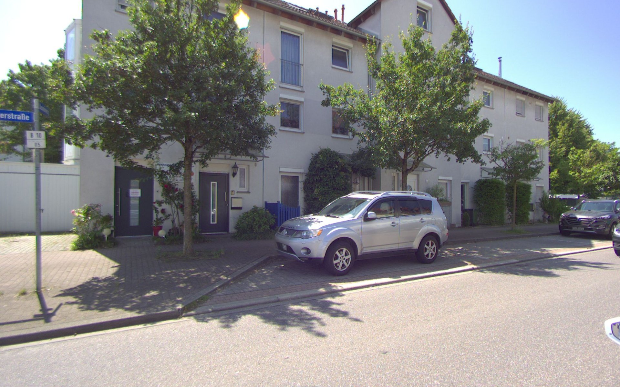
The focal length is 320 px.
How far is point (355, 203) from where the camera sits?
848cm

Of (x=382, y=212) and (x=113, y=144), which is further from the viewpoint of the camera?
(x=382, y=212)

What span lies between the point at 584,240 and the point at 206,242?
13514 millimetres

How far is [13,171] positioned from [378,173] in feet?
44.9

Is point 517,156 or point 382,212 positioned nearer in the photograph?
point 382,212

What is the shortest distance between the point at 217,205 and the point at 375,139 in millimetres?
5831

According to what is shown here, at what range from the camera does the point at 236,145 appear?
7.80 m

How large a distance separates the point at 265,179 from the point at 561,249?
32.8ft

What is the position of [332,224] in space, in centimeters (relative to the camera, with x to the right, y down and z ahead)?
(39, 54, 630)

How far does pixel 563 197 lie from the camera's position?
21.6 meters

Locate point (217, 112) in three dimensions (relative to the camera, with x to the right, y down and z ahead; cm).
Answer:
(-208, -176, 699)

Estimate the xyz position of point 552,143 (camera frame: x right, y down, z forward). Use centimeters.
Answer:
(2813, -587, 3721)

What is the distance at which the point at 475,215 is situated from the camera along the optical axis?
60.7 feet

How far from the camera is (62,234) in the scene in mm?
9934

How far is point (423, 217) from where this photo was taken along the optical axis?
7680mm

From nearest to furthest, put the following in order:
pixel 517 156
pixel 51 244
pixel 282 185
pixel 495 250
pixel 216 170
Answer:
pixel 51 244 → pixel 495 250 → pixel 216 170 → pixel 282 185 → pixel 517 156

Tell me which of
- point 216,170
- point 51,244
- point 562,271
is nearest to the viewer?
point 562,271

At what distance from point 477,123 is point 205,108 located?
7488 millimetres

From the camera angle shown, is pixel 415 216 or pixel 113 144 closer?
pixel 113 144

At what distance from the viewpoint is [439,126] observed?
8797 mm

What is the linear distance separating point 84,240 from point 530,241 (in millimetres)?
14148

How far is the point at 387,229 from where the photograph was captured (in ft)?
23.2

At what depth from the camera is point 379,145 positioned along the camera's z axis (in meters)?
9.40
